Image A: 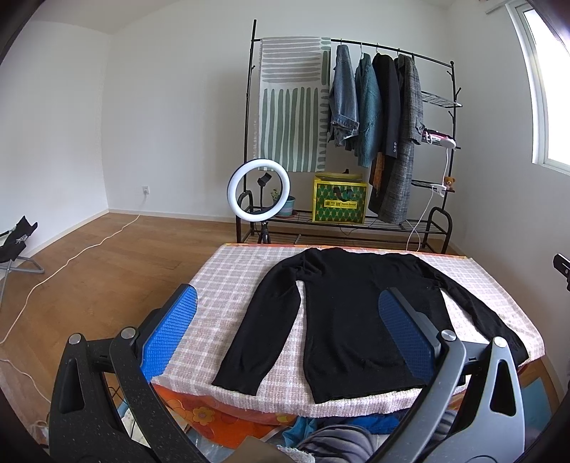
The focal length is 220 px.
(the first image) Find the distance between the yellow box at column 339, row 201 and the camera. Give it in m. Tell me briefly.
Depth: 1.28 meters.
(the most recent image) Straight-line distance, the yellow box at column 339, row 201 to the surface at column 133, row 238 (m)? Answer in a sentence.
It's about 1.61 meters.
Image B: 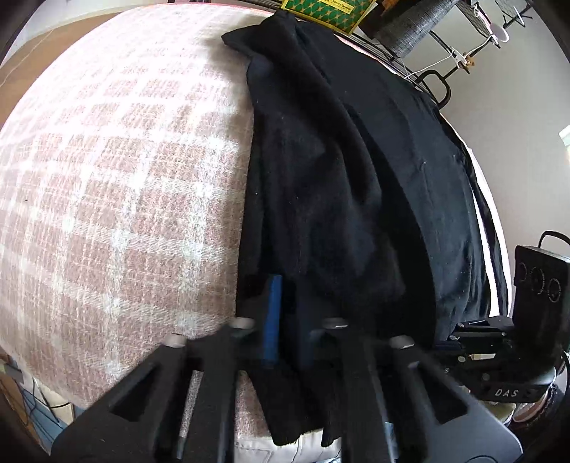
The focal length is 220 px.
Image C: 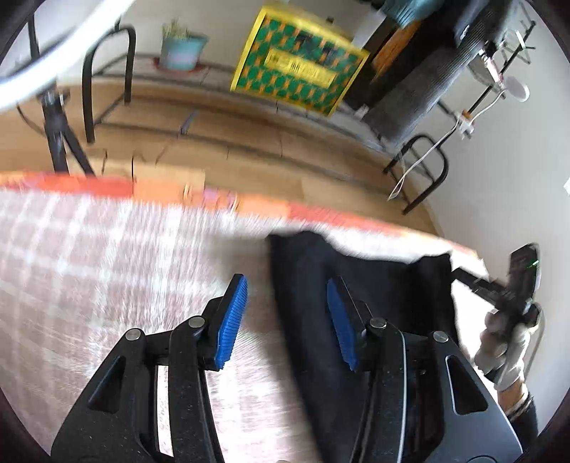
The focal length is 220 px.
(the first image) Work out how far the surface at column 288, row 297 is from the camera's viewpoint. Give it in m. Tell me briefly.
0.57 meters from the camera.
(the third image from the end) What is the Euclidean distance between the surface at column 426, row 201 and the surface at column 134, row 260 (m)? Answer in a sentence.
I get 2.30 meters.
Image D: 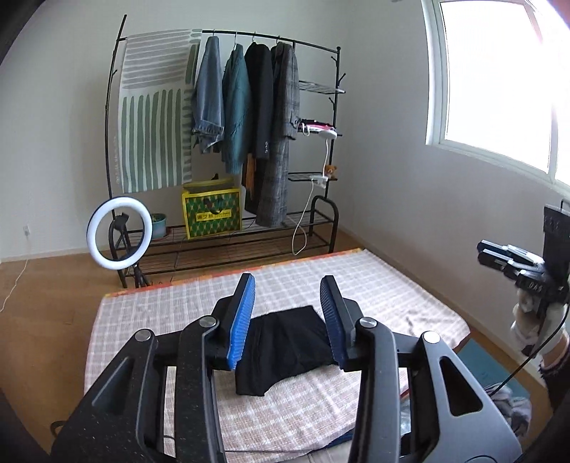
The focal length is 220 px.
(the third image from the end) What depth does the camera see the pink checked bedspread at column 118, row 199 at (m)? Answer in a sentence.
The camera is 0.12 meters from the pink checked bedspread at column 118, row 199.
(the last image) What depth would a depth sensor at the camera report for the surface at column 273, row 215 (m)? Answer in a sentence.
The surface at column 273, row 215 sits about 1.15 meters away.
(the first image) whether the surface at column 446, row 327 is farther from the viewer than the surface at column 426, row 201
No.
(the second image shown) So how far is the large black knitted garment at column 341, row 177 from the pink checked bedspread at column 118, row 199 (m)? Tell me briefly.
Approximately 0.16 meters.
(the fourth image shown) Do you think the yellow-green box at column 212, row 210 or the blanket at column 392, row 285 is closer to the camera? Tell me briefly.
The blanket.
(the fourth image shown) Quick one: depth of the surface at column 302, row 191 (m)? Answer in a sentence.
I'd estimate 1.85 meters.
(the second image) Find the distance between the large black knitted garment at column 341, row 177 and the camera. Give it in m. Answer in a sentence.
That's 0.16 meters.
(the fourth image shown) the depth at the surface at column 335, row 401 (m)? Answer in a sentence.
I'd say 0.36 meters.
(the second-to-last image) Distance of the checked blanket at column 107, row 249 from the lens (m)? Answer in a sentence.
That's 0.13 meters.
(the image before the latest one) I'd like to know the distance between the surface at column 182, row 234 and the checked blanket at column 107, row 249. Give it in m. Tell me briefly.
0.07 meters
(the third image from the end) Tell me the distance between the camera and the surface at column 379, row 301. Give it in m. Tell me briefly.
0.14 meters.
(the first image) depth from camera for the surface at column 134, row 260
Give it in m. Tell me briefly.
Maybe 1.19 meters.
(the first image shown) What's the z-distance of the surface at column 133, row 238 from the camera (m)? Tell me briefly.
Roughly 1.49 meters.
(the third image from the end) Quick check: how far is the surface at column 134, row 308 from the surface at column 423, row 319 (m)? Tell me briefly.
Approximately 0.21 meters.
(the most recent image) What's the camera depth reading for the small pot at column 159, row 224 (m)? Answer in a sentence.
That's 1.10 meters.
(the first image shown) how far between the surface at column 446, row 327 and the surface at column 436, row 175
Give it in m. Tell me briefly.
~1.59 meters
